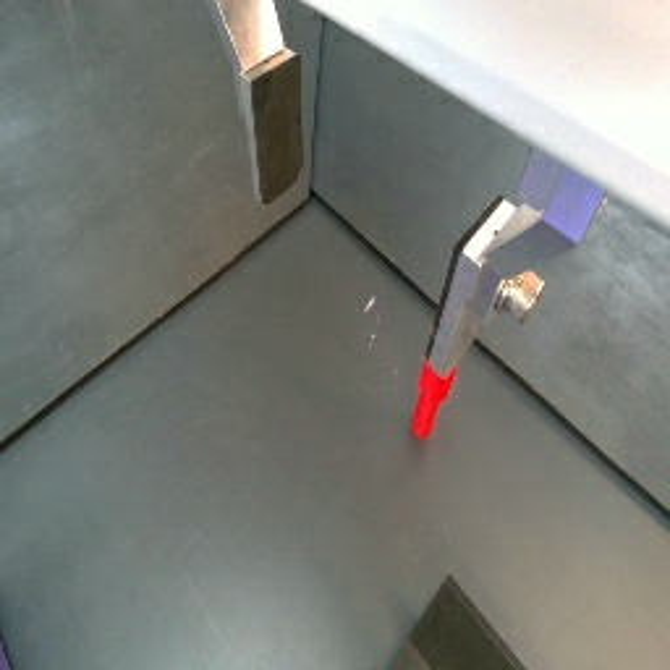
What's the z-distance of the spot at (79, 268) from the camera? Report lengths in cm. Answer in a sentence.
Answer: The camera sees the spot at (79, 268) at a depth of 32.5 cm.
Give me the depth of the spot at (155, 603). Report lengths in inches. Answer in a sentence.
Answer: The range from the camera to the spot at (155, 603) is 10.2 in.
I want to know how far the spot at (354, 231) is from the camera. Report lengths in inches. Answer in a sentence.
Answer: The spot at (354, 231) has a depth from the camera of 16.6 in.
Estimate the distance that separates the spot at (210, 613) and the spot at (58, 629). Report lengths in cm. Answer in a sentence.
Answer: The Euclidean distance from the spot at (210, 613) to the spot at (58, 629) measures 9.3 cm.
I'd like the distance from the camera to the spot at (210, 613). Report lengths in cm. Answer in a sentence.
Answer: From the viewpoint of this photo, the spot at (210, 613) is 25.8 cm away.
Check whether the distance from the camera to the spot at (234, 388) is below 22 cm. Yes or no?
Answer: no
